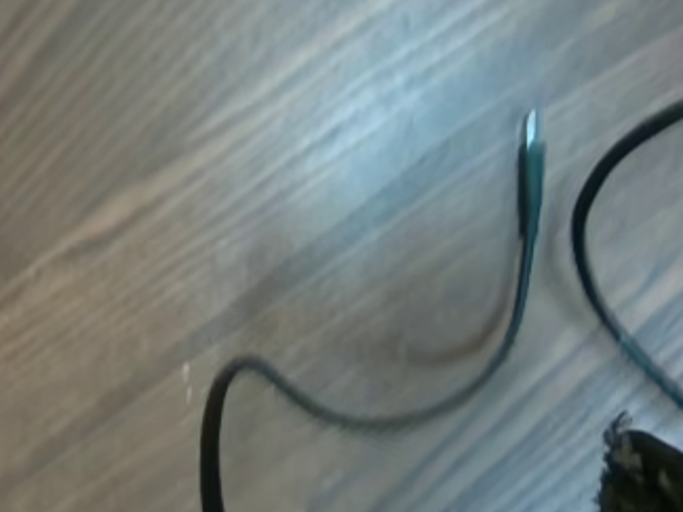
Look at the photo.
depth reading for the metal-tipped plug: 11.4in.
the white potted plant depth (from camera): Not in the image.
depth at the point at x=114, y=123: 12.1in.
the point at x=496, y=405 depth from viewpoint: 11.8in.
